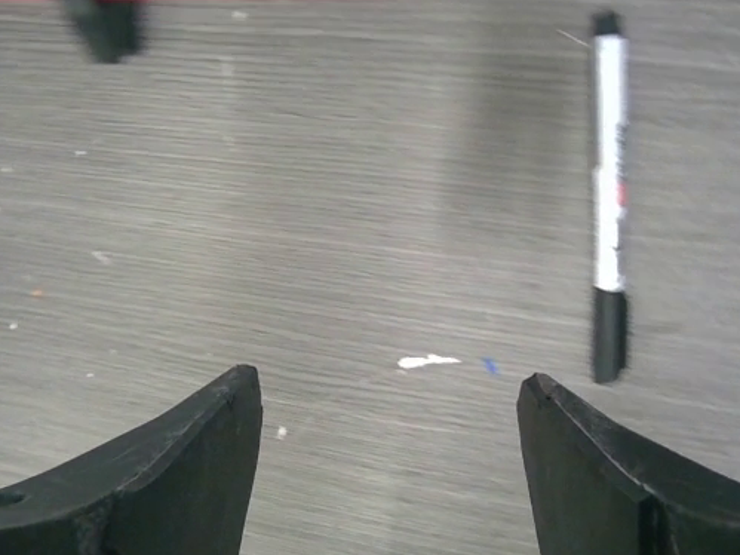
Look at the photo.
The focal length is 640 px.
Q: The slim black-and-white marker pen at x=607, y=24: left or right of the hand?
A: I'd say right.
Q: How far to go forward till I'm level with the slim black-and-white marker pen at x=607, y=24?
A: 5 in from the fingertips.
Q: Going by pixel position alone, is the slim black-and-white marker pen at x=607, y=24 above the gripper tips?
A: Yes.
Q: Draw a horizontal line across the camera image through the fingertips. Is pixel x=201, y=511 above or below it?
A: In the camera image, pixel x=201, y=511 is below the fingertips.
